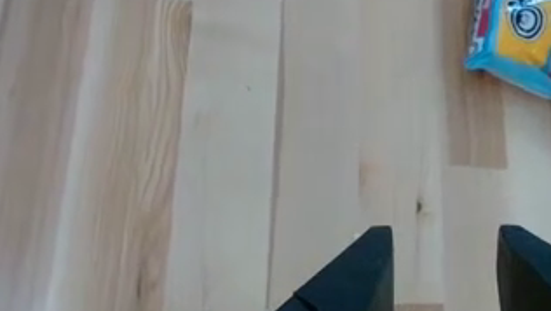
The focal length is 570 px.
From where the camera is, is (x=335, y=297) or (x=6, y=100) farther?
(x=6, y=100)

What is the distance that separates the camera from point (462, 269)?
0.933ft

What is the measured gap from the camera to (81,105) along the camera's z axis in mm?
273

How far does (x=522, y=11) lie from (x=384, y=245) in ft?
0.825

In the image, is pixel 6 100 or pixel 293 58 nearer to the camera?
pixel 6 100

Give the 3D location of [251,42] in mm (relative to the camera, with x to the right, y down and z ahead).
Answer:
(-10, -57, 297)

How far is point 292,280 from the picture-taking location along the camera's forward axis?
0.267 metres

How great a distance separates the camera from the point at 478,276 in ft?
0.934

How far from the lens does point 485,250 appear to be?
290 millimetres

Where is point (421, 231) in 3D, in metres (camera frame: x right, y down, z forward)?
(0.076, 0.040, 0.286)

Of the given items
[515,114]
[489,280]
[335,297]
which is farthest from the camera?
[515,114]

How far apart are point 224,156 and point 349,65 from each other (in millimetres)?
85

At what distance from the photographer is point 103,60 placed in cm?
28.0

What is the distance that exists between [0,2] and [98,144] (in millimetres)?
77

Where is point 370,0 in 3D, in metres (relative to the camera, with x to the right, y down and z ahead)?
(0.055, -0.088, 0.320)

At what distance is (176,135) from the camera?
0.908 ft

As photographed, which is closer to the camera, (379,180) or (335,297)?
(335,297)

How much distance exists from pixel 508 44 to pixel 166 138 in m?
0.183

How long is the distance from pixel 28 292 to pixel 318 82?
159mm

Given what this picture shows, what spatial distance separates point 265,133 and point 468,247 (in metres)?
0.122

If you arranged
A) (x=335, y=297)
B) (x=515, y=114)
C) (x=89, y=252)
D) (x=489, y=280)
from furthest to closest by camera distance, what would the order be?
1. (x=515, y=114)
2. (x=489, y=280)
3. (x=89, y=252)
4. (x=335, y=297)

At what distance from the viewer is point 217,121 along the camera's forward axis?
0.282 meters

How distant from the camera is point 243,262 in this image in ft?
0.871
